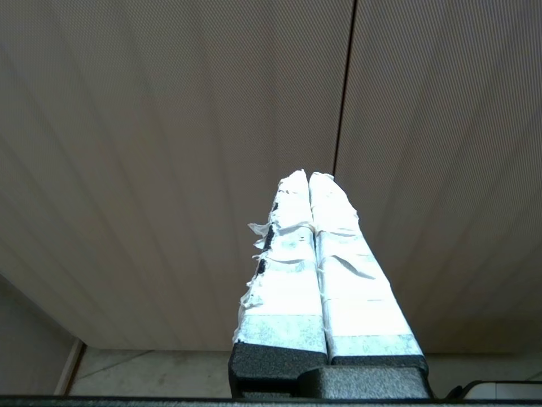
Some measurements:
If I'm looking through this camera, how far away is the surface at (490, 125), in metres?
About 0.286 metres from the camera.
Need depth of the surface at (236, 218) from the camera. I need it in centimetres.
Depth: 38.6 centimetres.
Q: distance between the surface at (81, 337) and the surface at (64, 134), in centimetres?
Close to 50.1 centimetres.
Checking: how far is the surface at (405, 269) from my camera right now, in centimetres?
46.0 centimetres or so.
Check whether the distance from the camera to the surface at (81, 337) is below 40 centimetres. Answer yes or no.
no
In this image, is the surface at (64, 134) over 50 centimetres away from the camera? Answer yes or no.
no
